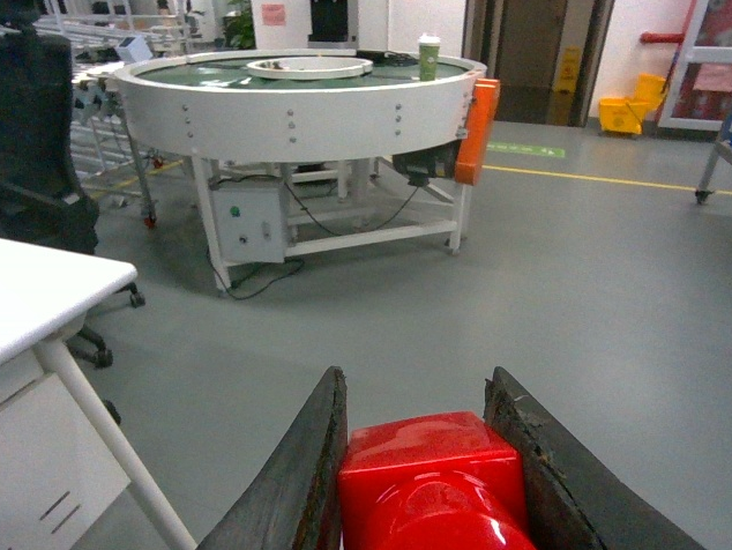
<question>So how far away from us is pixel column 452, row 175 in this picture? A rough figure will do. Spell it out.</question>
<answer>Two hundred three centimetres.</answer>
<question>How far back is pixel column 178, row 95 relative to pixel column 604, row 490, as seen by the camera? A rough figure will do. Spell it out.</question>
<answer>One hundred fifty-eight centimetres.</answer>
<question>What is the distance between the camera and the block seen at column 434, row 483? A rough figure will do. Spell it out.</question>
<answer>Seven centimetres.</answer>
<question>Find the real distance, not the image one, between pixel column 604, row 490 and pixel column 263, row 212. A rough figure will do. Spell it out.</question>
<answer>One hundred eighty-six centimetres.</answer>
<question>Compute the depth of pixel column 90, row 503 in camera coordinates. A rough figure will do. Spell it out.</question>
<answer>Seventy-nine centimetres.</answer>
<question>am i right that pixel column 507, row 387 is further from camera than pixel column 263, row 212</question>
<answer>No.</answer>
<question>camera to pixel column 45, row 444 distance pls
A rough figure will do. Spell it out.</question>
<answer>Seventy-two centimetres.</answer>
